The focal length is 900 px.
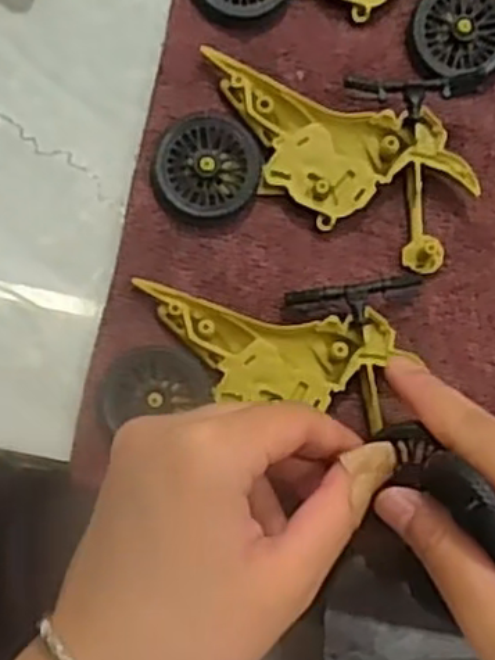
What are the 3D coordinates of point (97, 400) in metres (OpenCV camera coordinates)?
(-0.052, 0.024, 0.312)

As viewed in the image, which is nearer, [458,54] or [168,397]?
[168,397]

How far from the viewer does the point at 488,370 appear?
1.067 ft

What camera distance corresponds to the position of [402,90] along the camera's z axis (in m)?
0.33

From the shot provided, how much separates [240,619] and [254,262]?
0.14 metres

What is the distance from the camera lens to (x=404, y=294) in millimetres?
326

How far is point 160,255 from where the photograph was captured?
0.32 metres

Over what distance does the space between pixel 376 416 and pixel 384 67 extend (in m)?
0.13

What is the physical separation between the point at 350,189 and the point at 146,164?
7.4 centimetres

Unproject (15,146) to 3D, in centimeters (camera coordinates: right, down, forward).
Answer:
(-8.4, -6.6, 33.6)

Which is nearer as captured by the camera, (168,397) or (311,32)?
(168,397)

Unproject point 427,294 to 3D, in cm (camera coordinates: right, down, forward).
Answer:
(6.6, -1.3, 32.8)

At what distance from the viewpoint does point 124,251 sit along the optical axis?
0.33 m

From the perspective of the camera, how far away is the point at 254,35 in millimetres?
341

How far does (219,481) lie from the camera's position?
0.24 metres

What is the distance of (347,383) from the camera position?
311 mm

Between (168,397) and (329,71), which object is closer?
(168,397)

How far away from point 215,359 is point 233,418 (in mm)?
63

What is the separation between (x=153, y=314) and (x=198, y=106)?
0.08 m

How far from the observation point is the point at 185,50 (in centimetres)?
34.0

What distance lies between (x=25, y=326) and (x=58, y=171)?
0.06 m
